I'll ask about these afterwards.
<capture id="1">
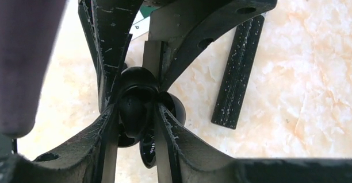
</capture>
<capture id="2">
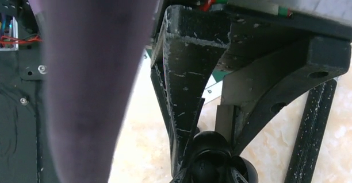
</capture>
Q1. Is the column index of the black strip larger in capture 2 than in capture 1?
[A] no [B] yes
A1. B

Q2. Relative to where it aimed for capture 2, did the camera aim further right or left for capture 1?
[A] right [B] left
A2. A

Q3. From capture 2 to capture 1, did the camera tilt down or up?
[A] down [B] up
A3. A

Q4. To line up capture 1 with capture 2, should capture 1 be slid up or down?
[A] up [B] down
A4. B

